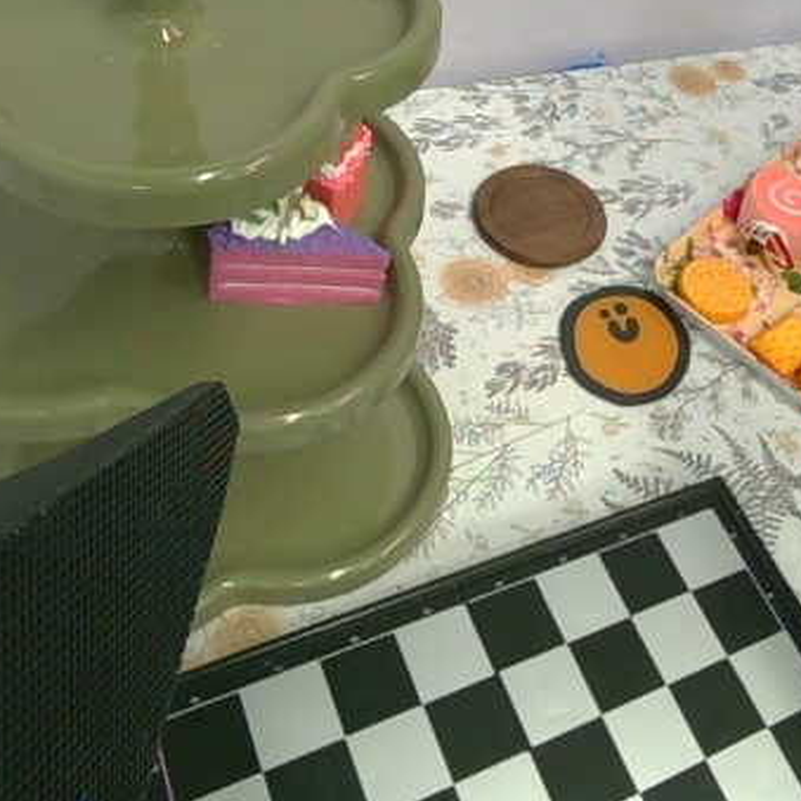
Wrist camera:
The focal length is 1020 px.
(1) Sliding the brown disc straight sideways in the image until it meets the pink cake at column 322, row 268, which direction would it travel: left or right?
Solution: Left.
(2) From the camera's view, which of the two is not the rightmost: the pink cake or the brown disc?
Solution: The pink cake.
